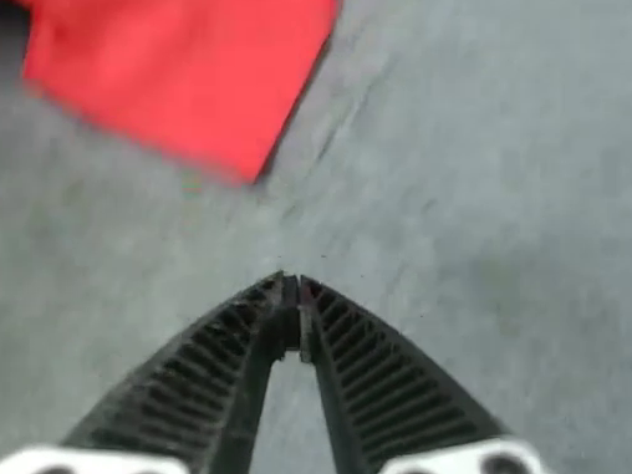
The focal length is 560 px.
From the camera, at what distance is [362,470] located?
0.08 m

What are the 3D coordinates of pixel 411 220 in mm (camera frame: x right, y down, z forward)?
(46, -8, 273)

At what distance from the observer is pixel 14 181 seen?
24.9cm

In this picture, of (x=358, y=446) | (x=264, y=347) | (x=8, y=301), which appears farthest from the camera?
(x=8, y=301)

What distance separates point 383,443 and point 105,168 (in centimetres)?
20.8

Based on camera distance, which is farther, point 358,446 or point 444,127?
point 444,127

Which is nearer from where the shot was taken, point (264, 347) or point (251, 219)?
point (264, 347)

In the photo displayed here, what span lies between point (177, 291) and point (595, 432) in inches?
8.25

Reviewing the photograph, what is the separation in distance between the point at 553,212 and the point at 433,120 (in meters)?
0.08

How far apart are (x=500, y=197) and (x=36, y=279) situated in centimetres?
21.7

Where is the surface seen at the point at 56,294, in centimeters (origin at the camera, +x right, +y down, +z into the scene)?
(-11.0, 2.4, 24.7)

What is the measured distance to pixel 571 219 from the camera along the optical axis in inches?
11.25

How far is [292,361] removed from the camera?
257 mm

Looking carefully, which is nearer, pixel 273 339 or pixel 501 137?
pixel 273 339

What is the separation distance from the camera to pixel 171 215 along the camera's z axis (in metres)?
0.26

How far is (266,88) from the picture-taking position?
10.57 inches

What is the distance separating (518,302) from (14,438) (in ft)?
0.76

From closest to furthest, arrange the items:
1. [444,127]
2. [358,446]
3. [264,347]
1. [358,446]
2. [264,347]
3. [444,127]

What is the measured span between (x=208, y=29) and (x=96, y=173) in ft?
0.28

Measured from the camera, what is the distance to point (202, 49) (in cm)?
26.8

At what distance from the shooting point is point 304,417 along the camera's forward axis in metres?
0.26

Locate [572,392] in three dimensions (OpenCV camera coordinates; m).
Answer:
(0.125, 0.075, 0.276)

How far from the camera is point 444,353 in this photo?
268mm
